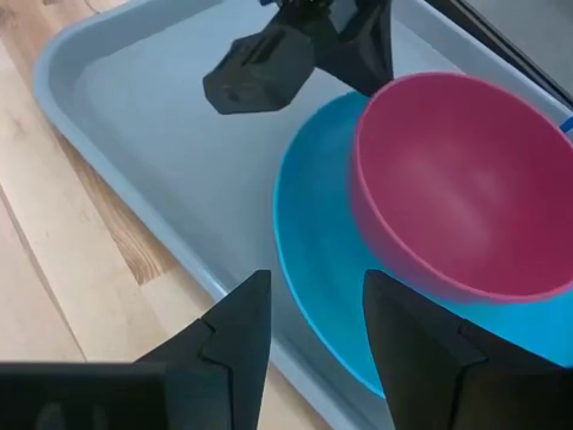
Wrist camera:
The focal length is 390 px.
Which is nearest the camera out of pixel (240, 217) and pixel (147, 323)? Pixel (147, 323).
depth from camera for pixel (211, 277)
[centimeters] About 23.2cm.
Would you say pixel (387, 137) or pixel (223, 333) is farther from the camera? Pixel (387, 137).
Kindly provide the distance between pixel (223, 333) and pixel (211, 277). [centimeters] About 16.8cm.
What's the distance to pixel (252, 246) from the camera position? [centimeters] About 26.7cm.
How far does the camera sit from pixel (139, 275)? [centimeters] About 24.6cm.
